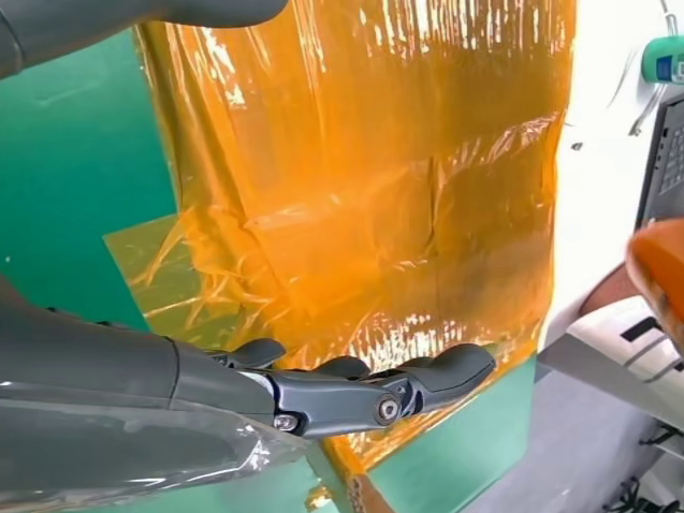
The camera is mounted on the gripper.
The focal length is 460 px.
### Say the depth of pixel 136,40. Tell me briefly.
It's roughly 22.4 cm from the lens.

### Estimate depth: pixel 55,70. Tell me briefly.
Roughly 20.8 cm from the viewpoint.

### how far is pixel 255,325 from pixel 235,493 in real life
Tell me briefly.
Straight line: 16.0 cm.

### For this image, determine the depth of pixel 235,493. Tell me briefly.
Pixel 235,493 sits about 38.3 cm away.

### Length of the straight line joining pixel 55,70 and pixel 265,483? Tell me briefly.
Roughly 34.9 cm in a straight line.

### Does pixel 255,325 lie farther from the camera than pixel 265,483?
Nope

